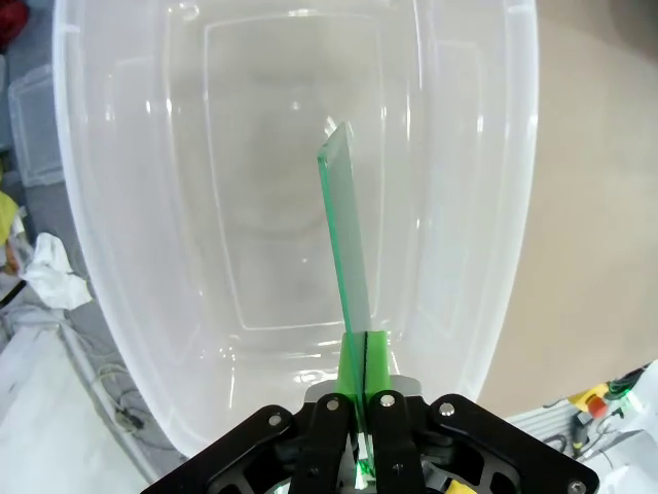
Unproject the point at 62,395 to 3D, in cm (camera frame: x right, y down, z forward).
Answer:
(-113.6, 60.8, 121.3)

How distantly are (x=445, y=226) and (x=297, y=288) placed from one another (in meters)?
0.12

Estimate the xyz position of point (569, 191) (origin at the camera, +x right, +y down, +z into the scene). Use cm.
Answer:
(21.4, -5.4, 28.2)

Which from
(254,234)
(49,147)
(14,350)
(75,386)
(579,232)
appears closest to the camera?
(254,234)

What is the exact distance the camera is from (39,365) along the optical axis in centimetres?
111.7

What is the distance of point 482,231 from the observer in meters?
0.20

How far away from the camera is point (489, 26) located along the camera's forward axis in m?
0.15

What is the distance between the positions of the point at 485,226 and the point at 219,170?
17.4 centimetres

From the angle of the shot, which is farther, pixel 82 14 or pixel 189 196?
pixel 189 196

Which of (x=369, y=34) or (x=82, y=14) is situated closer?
(x=82, y=14)

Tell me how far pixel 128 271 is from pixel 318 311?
16.1 centimetres

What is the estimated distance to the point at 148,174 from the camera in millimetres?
226

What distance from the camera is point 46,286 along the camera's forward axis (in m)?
1.18

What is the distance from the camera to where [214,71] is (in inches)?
8.38

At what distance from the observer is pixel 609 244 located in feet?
1.04

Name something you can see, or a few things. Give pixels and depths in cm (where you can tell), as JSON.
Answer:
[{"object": "PCB", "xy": [349, 248]}, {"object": "box floor", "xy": [258, 185], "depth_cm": 25.1}]

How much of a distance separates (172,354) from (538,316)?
0.34 meters

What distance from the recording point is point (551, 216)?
0.955 ft
